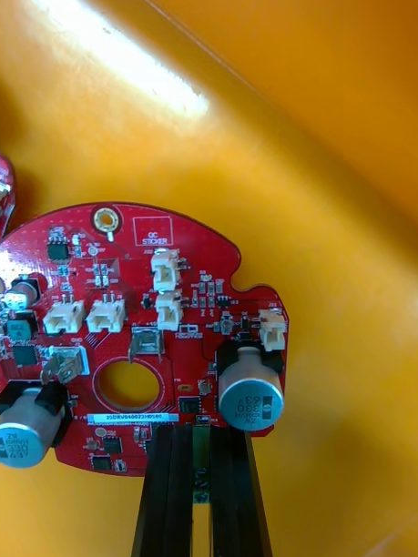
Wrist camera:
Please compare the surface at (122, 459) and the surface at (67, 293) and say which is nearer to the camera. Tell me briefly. The surface at (67, 293), by the look of it.
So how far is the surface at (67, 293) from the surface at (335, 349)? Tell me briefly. Just about 0.083 m.
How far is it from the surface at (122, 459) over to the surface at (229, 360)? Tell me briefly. approx 0.053 m
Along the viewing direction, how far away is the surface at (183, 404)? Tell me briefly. I'd estimate 0.106 m.
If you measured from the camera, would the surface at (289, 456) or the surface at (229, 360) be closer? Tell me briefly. The surface at (229, 360) is closest.
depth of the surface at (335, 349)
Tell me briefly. About 0.116 m from the camera.
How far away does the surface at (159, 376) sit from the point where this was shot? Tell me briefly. 0.103 m or so.
